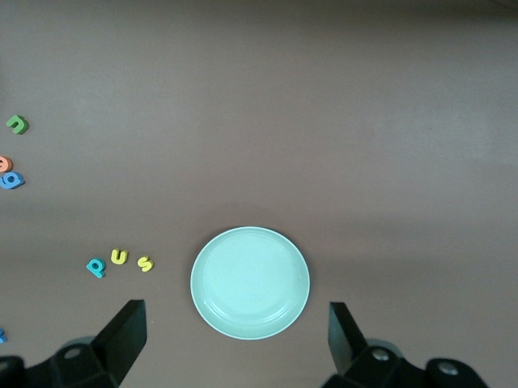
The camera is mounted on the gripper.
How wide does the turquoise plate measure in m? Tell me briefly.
Looks like 0.198 meters.
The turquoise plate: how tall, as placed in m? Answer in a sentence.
It stands 0.019 meters high.
